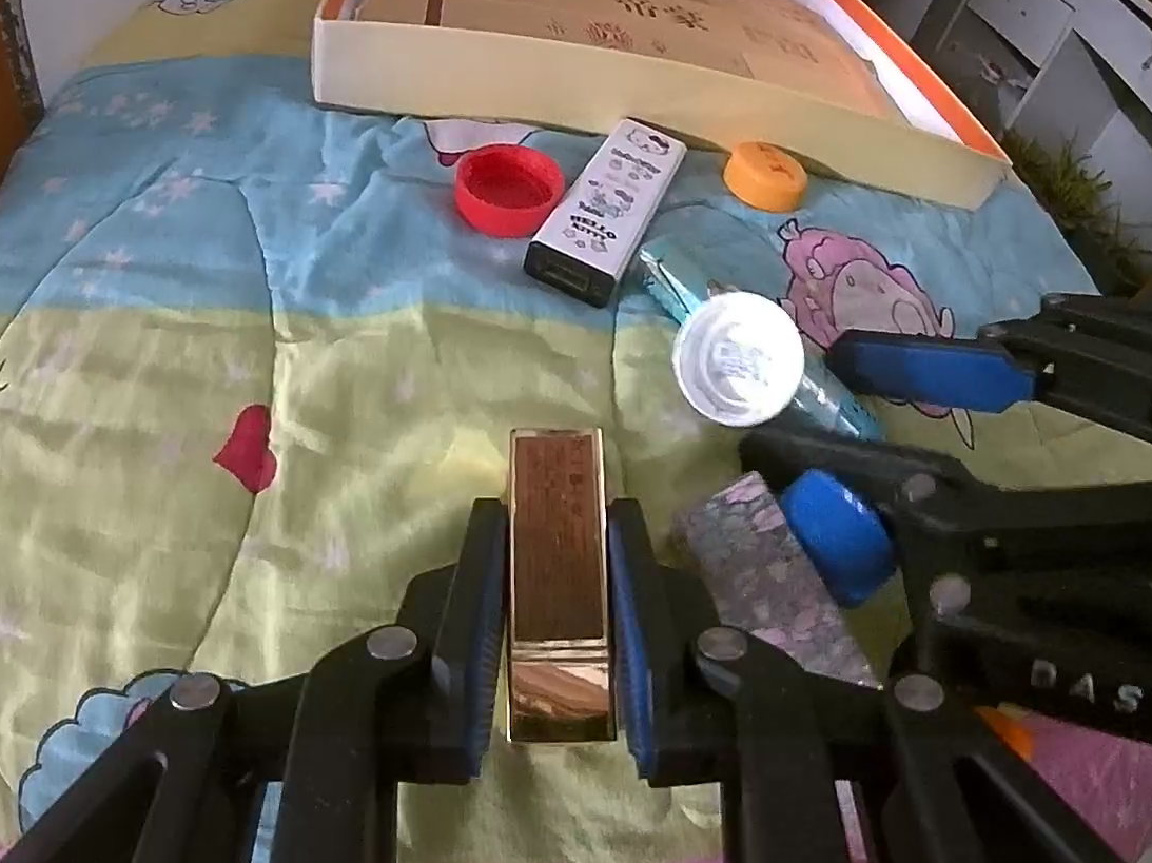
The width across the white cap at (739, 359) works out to 3 centimetres.
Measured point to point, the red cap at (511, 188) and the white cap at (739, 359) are 8 centimetres apart.
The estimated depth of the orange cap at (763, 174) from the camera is 21 centimetres.
